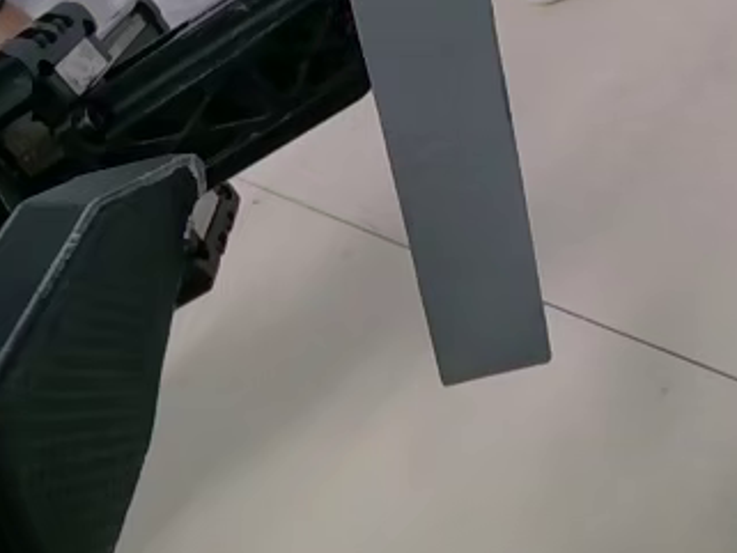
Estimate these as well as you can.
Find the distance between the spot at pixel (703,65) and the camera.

Roughly 393 millimetres.

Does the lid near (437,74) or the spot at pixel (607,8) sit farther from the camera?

The spot at pixel (607,8).

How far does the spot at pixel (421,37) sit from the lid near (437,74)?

Roughly 6 millimetres.

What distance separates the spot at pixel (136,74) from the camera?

Roughly 158 millimetres.

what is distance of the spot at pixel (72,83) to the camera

Roughly 159 millimetres.

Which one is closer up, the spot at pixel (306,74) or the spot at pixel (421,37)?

The spot at pixel (421,37).

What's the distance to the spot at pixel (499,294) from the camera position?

Roughly 124 millimetres.

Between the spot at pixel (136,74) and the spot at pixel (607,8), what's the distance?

Roughly 371 millimetres.

